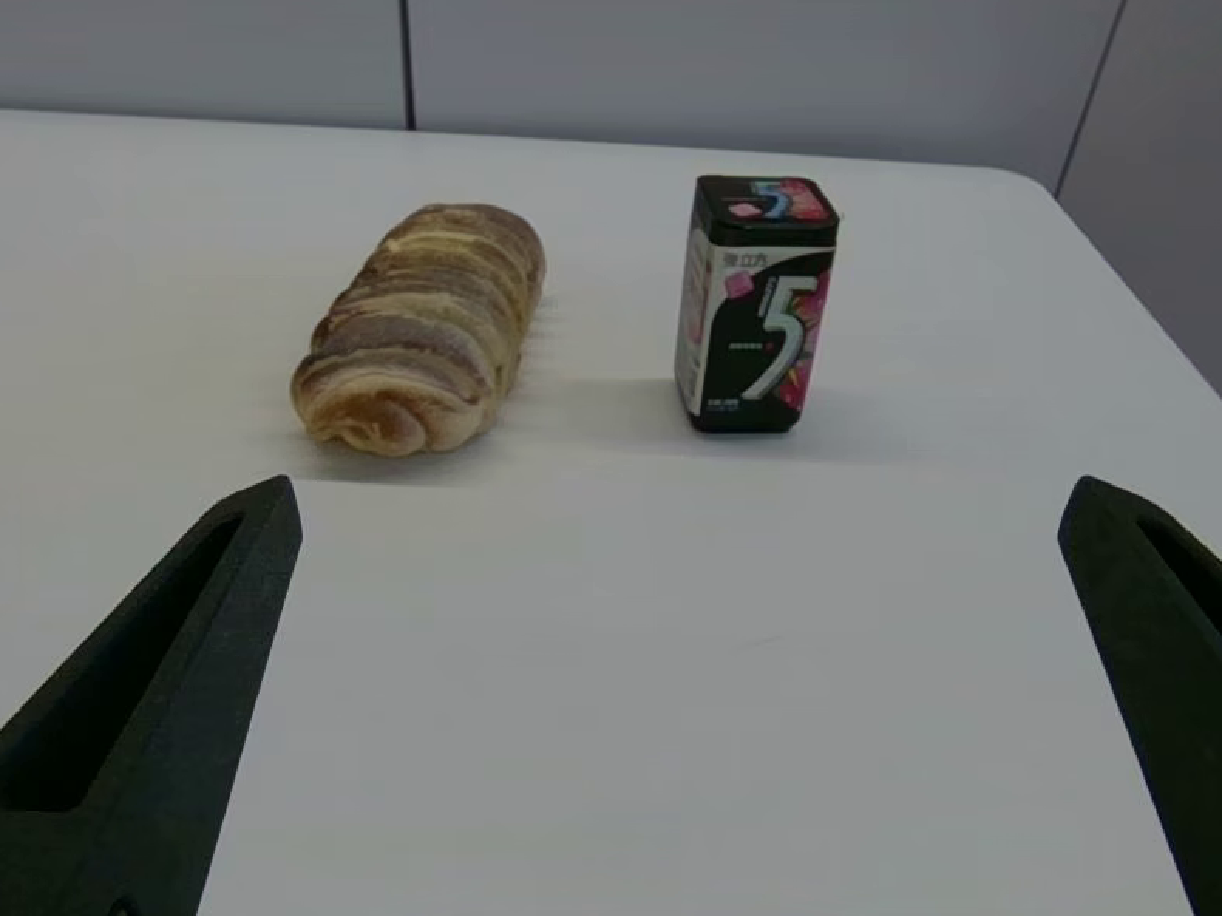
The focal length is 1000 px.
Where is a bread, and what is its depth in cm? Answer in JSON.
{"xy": [407, 369], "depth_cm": 31.3}
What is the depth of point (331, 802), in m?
0.23
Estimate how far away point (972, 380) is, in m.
0.41
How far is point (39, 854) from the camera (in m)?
0.07
